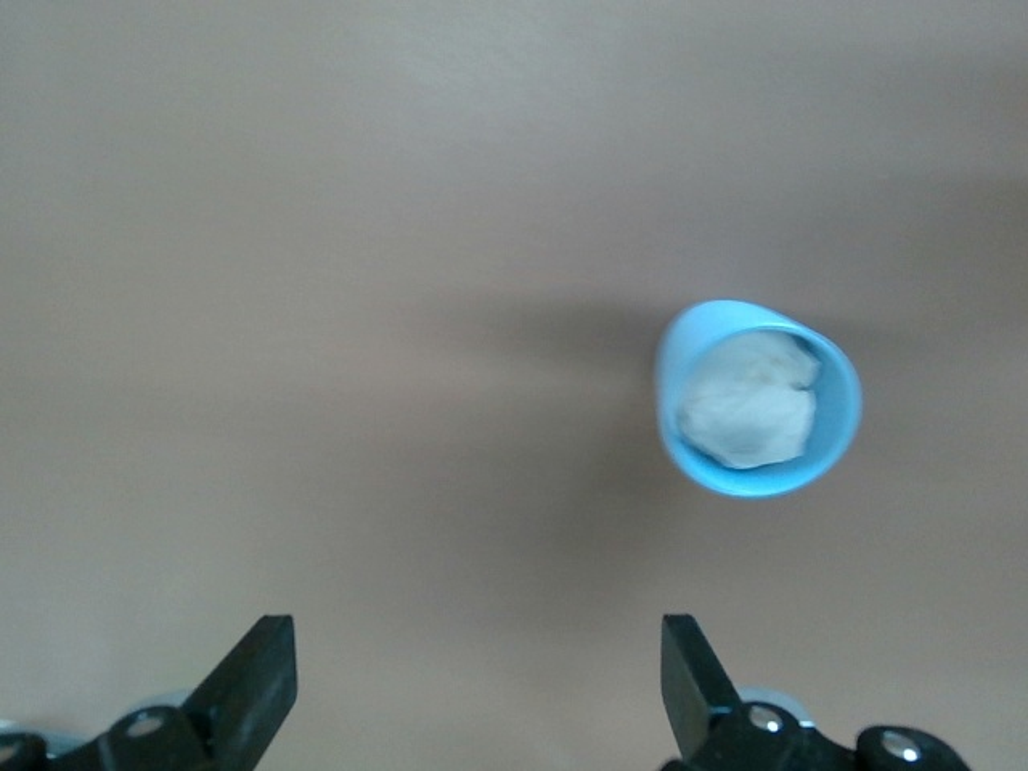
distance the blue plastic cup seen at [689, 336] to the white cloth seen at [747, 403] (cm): 4.4
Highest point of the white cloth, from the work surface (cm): 8.6
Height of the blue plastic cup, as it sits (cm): 9.6
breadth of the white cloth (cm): 6.1
